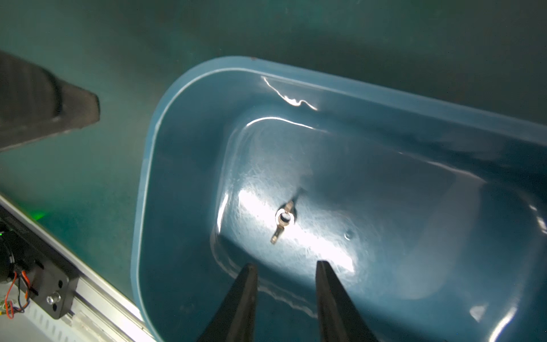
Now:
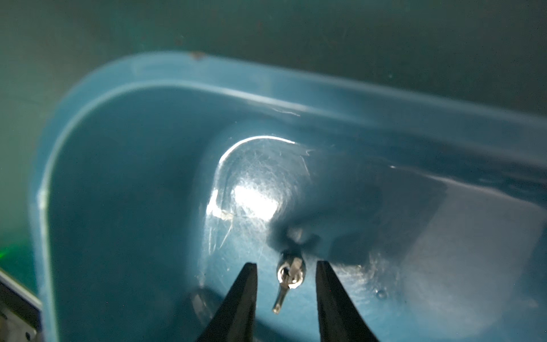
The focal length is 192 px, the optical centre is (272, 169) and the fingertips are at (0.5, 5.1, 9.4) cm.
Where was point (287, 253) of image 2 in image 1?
[284, 203]
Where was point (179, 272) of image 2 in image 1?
[203, 216]
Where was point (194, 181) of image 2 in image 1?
[220, 148]
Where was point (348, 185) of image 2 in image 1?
[327, 153]
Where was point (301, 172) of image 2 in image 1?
[296, 144]
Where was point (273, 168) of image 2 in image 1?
[276, 140]
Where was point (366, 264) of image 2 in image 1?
[338, 210]
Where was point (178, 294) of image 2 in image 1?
[200, 233]
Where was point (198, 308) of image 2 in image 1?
[214, 248]
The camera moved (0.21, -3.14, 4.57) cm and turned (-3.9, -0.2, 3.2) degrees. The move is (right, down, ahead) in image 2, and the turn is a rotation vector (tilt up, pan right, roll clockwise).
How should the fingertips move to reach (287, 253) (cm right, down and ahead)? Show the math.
Match in image 1: (284, 203)
Lens distortion: small
Corrected for the turn = (284, 203) rotated by (3.9, 0.2, -3.2) degrees = (286, 189)
Disparity in y = 189 - 253 = -64 px
Pixels from centre = 189 - 169 = 20 px
Depth = (focal length * move down - pixels from centre * move ahead) / disparity = (192 * (-3.14) - 20 * 4.57) / (-64) = (-602.88 - 91.4) / (-64) = -694.28 / (-64) = 10.8 cm
Right of the camera ≈ 0.8 cm
Down from the camera ≈ 4.4 cm
From the fingertips = (right, down, depth) - fingertips = (0.8, 4.4, 10.8) - (0.5, 5.1, 9.4) = (0.3, -0.7, 1.4) cm
If I closed now, would that point be between the fingertips? no
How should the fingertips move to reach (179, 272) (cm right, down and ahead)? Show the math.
Match in image 1: (203, 216)
Lens distortion: small
Corrected for the turn = (203, 216) rotated by (3.9, 0.2, -3.2) degrees = (207, 206)
Disparity in y = 206 - 272 = -66 px
Pixels from centre = 206 - 169 = 37 px
Depth = (focal length * move down - pixels from centre * move ahead) / disparity = (192 * (-3.14) - 37 * 4.57) / (-66) = (-602.88 - 169.09) / (-66) = -771.97 / (-66) = 11.7 cm
Right of the camera ≈ -5.7 cm
Down from the camera ≈ 5.9 cm
From the fingertips = (right, down, depth) - fingertips = (-5.7, 5.9, 11.7) - (0.5, 5.1, 9.4) = (-6.2, 0.8, 2.3) cm
If I closed now, would that point be between the fingertips? no
